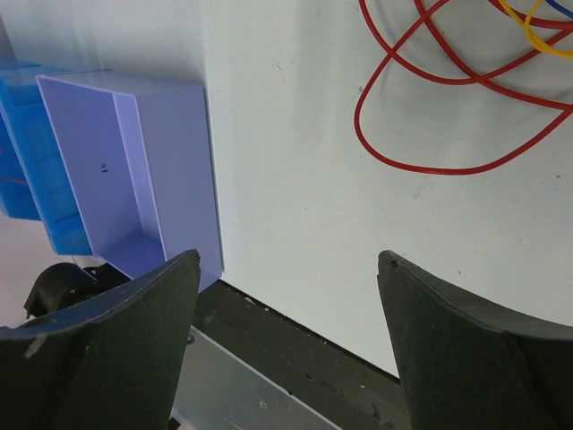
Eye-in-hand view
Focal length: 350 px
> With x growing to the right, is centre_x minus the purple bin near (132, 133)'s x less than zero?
No
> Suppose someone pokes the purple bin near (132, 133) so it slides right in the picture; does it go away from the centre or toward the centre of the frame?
Toward the centre
